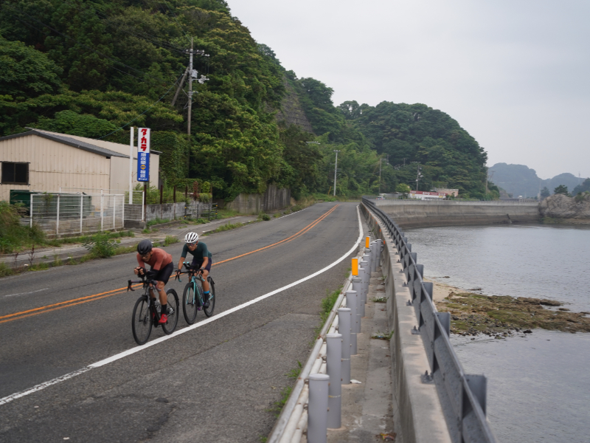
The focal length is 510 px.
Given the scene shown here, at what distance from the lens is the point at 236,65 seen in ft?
182

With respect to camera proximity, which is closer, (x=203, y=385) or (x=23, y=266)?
(x=203, y=385)

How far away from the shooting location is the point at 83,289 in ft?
43.1

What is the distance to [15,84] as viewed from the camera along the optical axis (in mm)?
41875

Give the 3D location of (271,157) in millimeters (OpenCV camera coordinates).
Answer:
(-2413, -6422, 51469)

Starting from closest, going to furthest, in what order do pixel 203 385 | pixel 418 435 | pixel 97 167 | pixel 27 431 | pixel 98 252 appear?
1. pixel 418 435
2. pixel 27 431
3. pixel 203 385
4. pixel 98 252
5. pixel 97 167

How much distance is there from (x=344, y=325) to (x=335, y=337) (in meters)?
1.29

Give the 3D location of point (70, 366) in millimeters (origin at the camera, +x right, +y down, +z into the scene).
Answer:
(-3124, 2016, 7113)

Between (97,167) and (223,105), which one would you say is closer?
(97,167)

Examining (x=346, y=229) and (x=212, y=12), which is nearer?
(x=346, y=229)

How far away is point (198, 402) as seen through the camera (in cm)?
607

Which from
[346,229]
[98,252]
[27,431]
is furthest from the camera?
[346,229]

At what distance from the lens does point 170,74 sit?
168ft

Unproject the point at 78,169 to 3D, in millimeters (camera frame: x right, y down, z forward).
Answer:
(-12118, -2911, 28625)

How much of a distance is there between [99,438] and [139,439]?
38 cm

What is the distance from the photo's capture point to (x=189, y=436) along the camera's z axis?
5.18m

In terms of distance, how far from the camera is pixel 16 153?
93.4 ft

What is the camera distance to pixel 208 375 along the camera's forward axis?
6996 millimetres

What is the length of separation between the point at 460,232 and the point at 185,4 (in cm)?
4847

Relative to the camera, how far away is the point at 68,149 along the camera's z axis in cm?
2842

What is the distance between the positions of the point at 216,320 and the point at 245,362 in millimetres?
2753

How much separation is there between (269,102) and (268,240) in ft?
149

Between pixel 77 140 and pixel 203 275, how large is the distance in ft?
82.3
